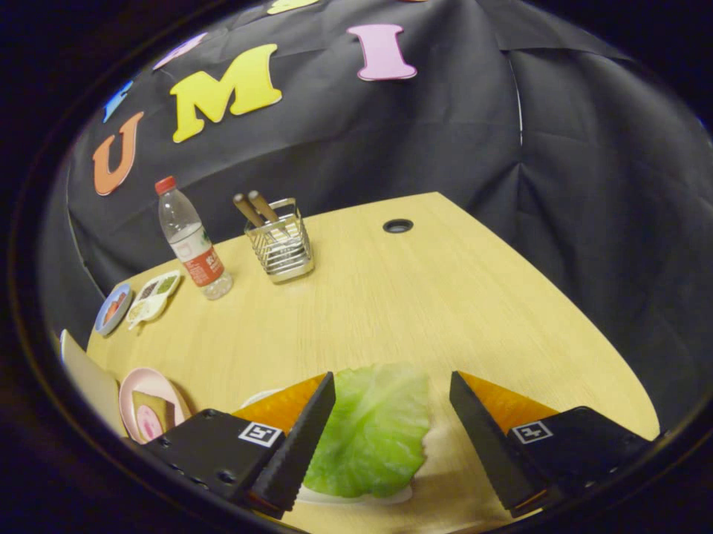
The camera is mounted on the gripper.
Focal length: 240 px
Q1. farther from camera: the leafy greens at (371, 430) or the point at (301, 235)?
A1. The point at (301, 235)

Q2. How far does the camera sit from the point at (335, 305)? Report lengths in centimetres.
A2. 29.4 cm

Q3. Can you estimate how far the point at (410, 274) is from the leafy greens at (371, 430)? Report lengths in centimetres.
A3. 23.2 cm

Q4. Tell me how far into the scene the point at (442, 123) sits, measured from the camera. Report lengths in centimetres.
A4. 54.6 cm

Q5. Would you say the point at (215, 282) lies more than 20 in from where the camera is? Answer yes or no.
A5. No

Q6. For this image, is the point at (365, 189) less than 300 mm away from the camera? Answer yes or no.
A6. No

